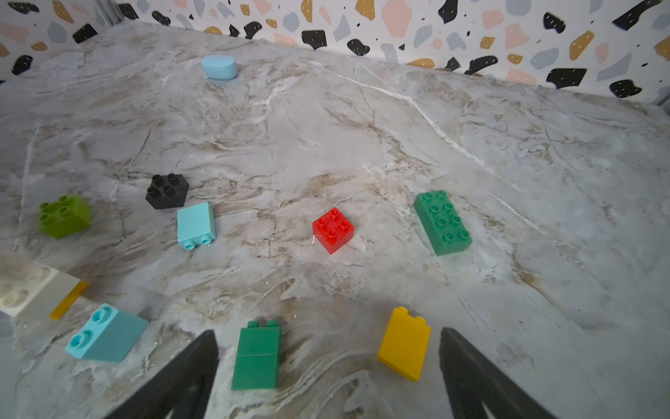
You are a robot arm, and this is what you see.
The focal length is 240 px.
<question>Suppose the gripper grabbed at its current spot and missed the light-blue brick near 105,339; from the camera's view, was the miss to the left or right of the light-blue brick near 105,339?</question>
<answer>Right.</answer>
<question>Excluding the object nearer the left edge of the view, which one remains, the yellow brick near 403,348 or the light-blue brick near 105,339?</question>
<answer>The yellow brick.</answer>
